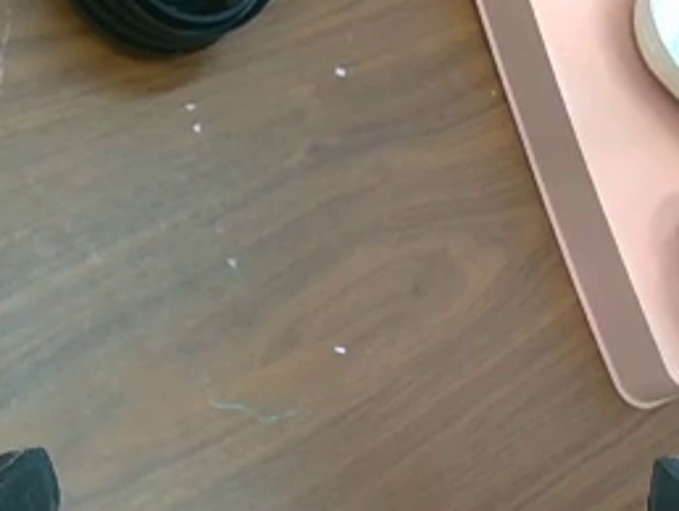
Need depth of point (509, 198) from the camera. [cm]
54.4 cm.
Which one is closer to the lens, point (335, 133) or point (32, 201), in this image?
Point (32, 201).
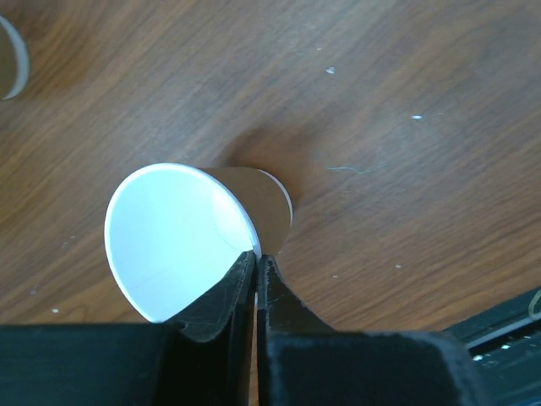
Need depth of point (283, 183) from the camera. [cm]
24.2 cm.
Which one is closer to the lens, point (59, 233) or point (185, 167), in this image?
Point (185, 167).
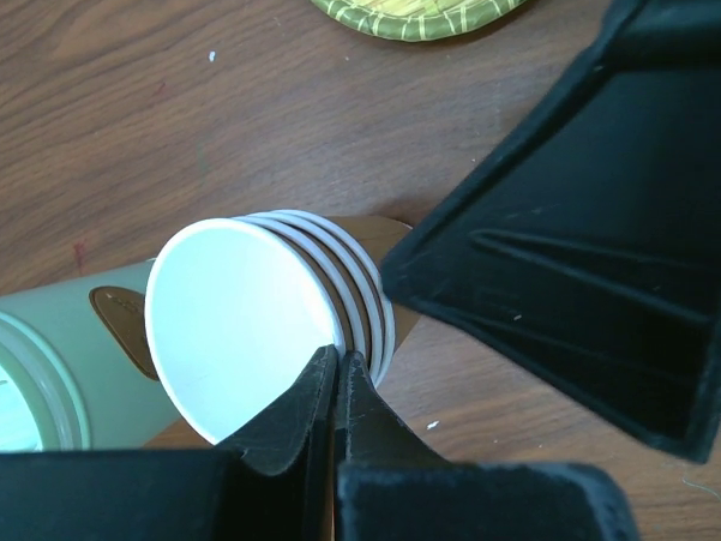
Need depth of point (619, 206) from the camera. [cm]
7.9 cm.
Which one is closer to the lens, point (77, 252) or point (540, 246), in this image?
Point (540, 246).
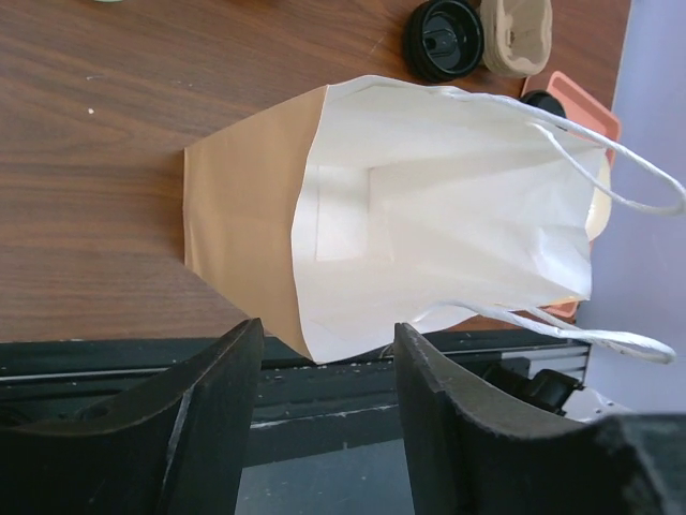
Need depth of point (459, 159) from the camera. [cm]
33.9 cm.
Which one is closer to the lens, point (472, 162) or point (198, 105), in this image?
Point (472, 162).
